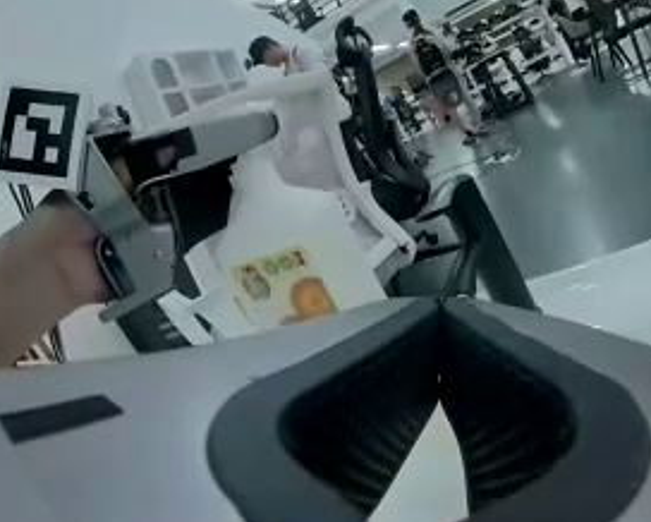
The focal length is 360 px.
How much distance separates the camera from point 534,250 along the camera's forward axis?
4.313ft

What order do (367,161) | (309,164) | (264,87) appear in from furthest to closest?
(367,161) > (309,164) > (264,87)

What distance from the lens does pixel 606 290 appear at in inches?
12.19

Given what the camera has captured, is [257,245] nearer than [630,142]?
Yes

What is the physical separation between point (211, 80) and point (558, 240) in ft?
9.37

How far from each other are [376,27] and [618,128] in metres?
5.55

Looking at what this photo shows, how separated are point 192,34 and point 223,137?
349.4 cm

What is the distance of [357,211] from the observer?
95.9 centimetres

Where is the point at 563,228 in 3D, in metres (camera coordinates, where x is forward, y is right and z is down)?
(1.288, 0.956, -0.074)

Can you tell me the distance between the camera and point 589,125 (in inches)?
73.67

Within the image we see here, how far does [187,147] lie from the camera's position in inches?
9.67

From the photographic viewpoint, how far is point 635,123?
147.7 cm

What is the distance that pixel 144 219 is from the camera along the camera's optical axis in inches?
10.01

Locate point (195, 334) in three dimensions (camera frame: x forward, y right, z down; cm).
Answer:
(100.8, -33.4, 19.4)

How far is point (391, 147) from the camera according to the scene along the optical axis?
4.449 feet

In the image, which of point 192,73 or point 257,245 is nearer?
point 257,245

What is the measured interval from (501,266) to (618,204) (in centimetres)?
127.6

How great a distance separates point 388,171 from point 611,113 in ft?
6.08

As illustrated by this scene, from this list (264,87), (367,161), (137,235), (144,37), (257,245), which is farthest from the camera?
(144,37)

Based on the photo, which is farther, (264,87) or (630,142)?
(630,142)

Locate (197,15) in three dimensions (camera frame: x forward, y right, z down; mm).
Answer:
(2996, -1382, -2177)

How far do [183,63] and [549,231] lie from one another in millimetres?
2864

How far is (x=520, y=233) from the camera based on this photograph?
4.867 feet
